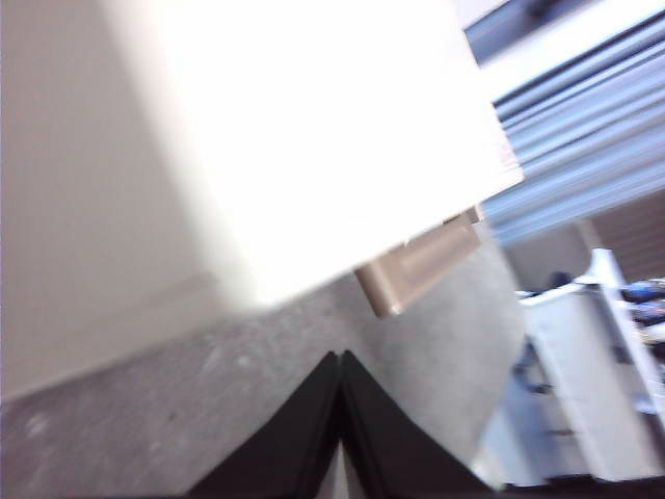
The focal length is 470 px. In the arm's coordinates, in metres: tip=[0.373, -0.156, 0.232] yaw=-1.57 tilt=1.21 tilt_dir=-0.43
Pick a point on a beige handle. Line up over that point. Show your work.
Beige handle: at (416, 266)
Where the gripper would land: (35, 485)
Gap right in the picture ≈ 0.064 m
Gap up in the picture ≈ 0.071 m
Picture right, in the arm's axes = (cos(yaw), sin(yaw)) = (cos(-1.57), sin(-1.57)) = (0.001, -1.000)
Picture up, in the arm's axes = (-sin(yaw), cos(yaw)) = (1.000, 0.001)
Move = gap right × picture right + gap up × picture up = 0.064 × (0.001, -1.000) + 0.071 × (1.000, 0.001) = (0.071, -0.064) m
New position = tip + move = (0.373, -0.156) + (0.071, -0.064) = (0.444, -0.220) m
Length of the move = √(0.071² + (-0.064)²) = 0.096 m
Lined up before moving (within 0.02 m)? 0.096 ≥ 0.02, so no
